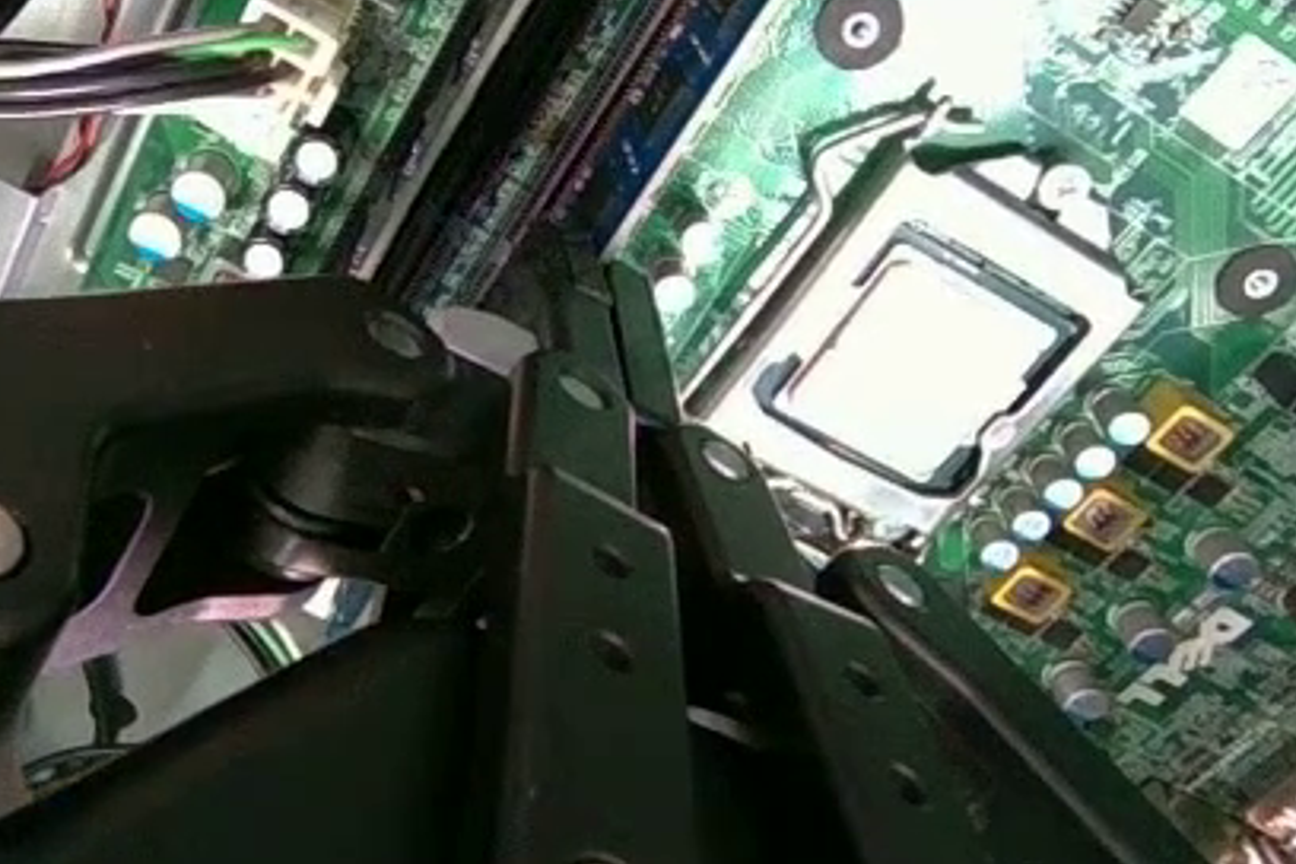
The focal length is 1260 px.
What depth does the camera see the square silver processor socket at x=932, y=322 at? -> 19.0 centimeters
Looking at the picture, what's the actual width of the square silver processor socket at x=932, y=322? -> 5.5 centimeters
